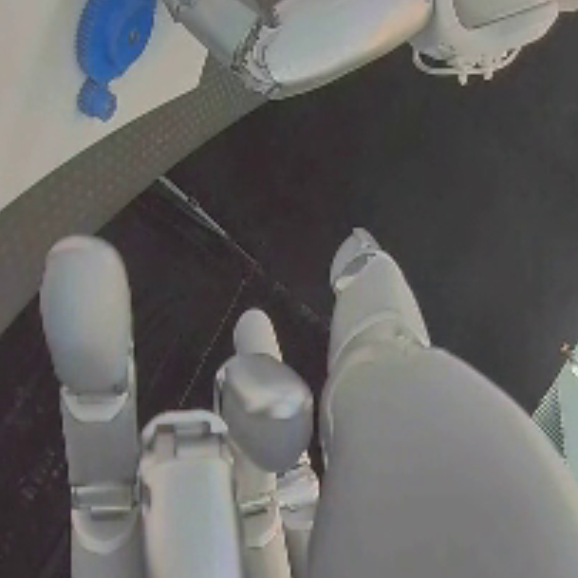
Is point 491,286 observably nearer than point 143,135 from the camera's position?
No

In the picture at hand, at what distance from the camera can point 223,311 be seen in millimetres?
957

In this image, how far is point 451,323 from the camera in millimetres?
1073

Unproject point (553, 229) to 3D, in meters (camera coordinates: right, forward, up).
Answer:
(0.784, 0.986, 0.182)

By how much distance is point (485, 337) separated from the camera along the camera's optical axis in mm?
1070

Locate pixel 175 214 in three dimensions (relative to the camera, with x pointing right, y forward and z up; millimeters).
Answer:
(-287, 966, 154)

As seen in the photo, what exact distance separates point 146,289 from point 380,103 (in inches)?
27.25

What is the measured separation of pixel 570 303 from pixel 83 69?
1.304 metres

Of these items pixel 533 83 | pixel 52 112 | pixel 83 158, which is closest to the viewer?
pixel 52 112

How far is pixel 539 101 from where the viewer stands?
3.058ft

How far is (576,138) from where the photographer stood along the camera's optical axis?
3.044ft

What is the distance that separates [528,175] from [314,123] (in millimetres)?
620

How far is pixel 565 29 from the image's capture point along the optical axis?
880 mm

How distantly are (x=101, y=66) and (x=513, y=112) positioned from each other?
107.8 cm

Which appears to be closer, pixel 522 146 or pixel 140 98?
pixel 140 98

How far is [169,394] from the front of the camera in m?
0.802

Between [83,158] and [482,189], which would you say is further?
[482,189]

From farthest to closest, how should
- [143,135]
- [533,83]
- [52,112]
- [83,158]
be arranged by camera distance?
1. [533,83]
2. [143,135]
3. [83,158]
4. [52,112]

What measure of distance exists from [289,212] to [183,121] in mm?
640

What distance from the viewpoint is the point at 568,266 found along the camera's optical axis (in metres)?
0.999

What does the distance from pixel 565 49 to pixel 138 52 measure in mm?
1190

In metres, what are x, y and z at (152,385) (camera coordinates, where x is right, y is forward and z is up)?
(-0.294, 0.789, -0.153)

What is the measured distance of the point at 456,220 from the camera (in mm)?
1025
